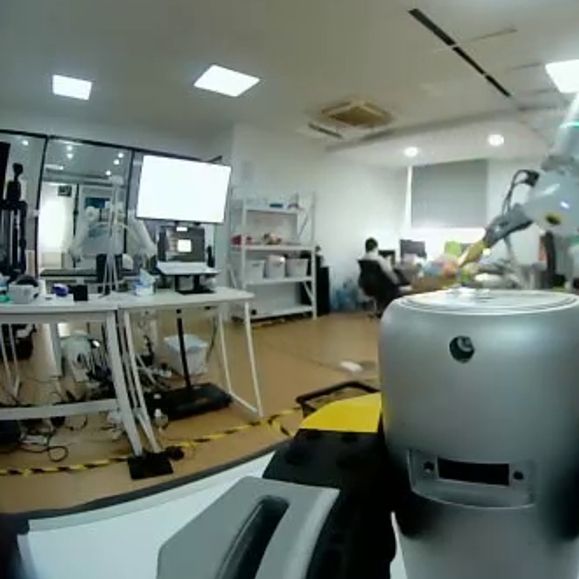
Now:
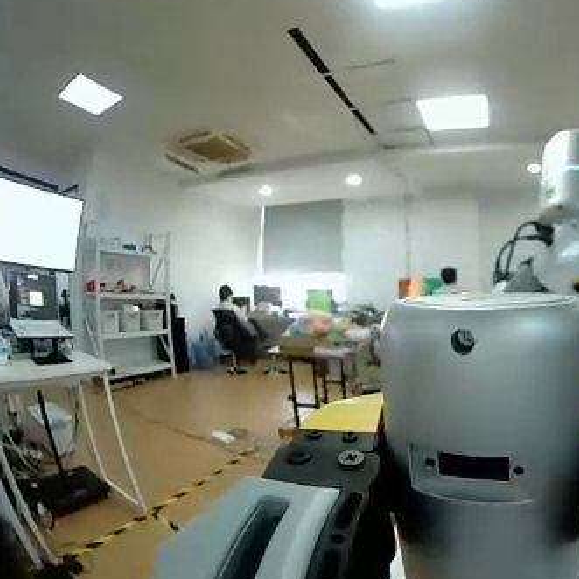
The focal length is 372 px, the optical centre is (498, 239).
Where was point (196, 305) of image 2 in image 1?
[342, 256]
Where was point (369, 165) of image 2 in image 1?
[509, 126]
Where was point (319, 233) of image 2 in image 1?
[466, 190]
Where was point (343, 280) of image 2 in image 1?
hidden
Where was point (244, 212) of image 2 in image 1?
[390, 172]
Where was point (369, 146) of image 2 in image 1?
[507, 108]
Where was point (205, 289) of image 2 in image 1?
[352, 242]
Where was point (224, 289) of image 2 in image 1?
[370, 242]
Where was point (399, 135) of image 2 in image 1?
[534, 97]
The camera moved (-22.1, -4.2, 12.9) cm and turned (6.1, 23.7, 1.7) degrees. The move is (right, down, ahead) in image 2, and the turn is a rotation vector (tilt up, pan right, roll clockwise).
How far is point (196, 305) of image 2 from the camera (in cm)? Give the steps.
Same point in image 1: (342, 256)
Lens distortion: too large to triangulate
Depth ≈ 370.6 cm
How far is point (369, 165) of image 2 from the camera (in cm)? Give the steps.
Same point in image 1: (509, 126)
Lens distortion: too large to triangulate
Depth ≈ 408.4 cm
